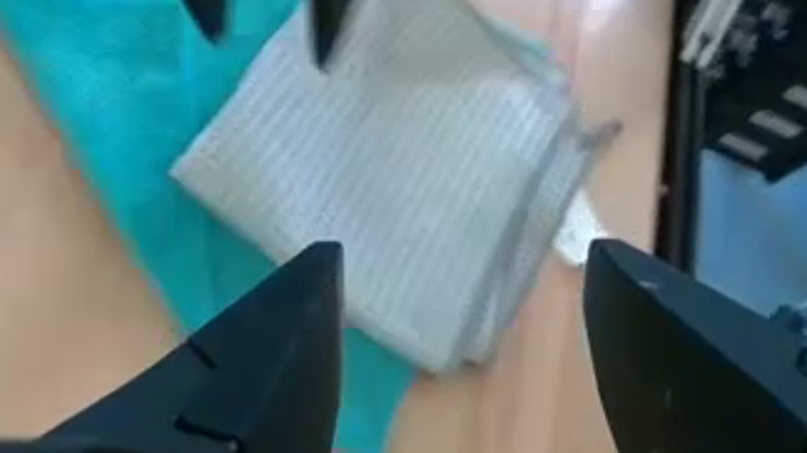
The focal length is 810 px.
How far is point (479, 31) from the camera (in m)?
0.522
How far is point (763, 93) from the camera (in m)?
0.698
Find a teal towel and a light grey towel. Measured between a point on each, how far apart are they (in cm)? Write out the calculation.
Teal towel: at (133, 78), depth ≈ 42.3 cm
Light grey towel: at (414, 153), depth ≈ 45.8 cm
Offset across the image ≈ 15.4 cm
Depth offset = 45.8 − 42.3 = 3.5 cm
Distance = √(offset across the image² + depth offset²) = √(15.4² + 3.5²) = 15.8 cm
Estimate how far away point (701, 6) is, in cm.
57.2
